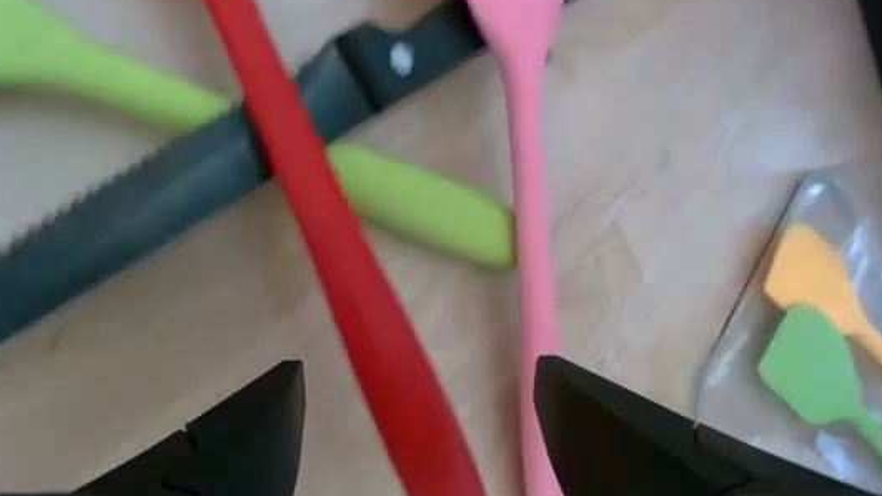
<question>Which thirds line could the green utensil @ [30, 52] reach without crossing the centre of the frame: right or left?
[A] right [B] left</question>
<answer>[B]</answer>
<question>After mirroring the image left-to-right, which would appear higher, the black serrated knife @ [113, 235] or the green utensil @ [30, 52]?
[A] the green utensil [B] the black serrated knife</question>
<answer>[A]</answer>
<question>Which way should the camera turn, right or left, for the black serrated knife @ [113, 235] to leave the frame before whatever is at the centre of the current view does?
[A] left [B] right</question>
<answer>[B]</answer>
